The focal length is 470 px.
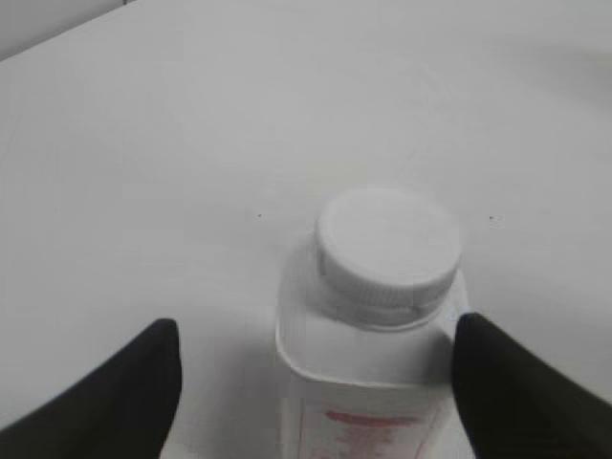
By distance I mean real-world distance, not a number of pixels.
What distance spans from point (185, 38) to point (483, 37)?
26.7 centimetres

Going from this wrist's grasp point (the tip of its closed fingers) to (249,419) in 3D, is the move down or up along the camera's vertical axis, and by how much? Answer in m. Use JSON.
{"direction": "down", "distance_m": 0.044}

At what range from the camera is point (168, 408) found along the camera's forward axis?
0.366 feet

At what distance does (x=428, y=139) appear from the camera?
323 millimetres

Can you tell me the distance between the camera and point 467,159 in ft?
1.018

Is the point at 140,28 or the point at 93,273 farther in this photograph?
the point at 140,28

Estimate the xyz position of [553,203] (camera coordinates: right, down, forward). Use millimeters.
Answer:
(149, -6, 286)

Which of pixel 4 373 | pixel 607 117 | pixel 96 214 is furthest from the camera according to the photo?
pixel 607 117

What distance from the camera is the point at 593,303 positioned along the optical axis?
0.235 m

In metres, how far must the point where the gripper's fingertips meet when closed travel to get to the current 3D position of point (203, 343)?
0.099

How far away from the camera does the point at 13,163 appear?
275 millimetres

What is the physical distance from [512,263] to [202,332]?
0.162 meters

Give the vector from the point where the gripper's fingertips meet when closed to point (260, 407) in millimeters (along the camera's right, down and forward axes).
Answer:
(-21, 41, 67)

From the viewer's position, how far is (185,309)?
0.215 m

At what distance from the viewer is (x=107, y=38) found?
386 mm

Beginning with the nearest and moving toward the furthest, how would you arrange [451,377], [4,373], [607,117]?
[451,377] → [4,373] → [607,117]

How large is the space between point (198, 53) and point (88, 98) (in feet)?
0.319

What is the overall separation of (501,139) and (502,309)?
0.146 meters

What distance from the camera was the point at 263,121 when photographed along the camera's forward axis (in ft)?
1.057

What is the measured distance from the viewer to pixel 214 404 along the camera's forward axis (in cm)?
18.7

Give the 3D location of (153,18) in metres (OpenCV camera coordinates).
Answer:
(-0.135, -0.172, 0.419)

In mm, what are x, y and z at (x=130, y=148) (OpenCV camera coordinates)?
(-108, -40, 292)

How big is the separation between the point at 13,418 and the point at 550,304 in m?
0.239

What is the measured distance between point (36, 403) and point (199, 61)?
0.884 feet

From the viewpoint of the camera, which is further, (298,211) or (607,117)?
(607,117)

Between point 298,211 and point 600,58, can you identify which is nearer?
point 298,211

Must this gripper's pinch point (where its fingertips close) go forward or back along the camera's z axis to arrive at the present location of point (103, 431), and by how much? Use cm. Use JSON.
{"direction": "back", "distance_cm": 3.9}
